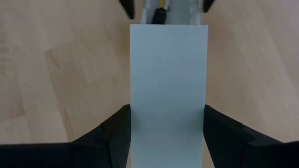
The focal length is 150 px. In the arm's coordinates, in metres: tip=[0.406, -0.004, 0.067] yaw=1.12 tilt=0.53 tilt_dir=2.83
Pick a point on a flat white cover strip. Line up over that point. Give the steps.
Flat white cover strip: at (168, 80)
Spot straight below the gripper: (164, 110)
Gap right in the picture ≈ 0.002 m
Gap up in the picture ≈ 0.020 m
Picture right, in the arm's axes = (cos(yaw), sin(yaw)) = (cos(1.12), sin(1.12)) = (0.436, 0.900)
Picture up, in the arm's axes = (-sin(yaw), cos(yaw)) = (-0.900, 0.436)
Move = gap right × picture right + gap up × picture up = 0.002 × (0.436, 0.900) + 0.020 × (-0.900, 0.436) = (-0.017, 0.011) m
Goal = tip + move = (0.406, -0.004) + (-0.017, 0.011) = (0.389, 0.007) m
Length of the move = √((-0.017)² + 0.011²) = 0.02025 m
Already lined up (within 0.02 m)? 0.02025 ≥ 0.02, so no
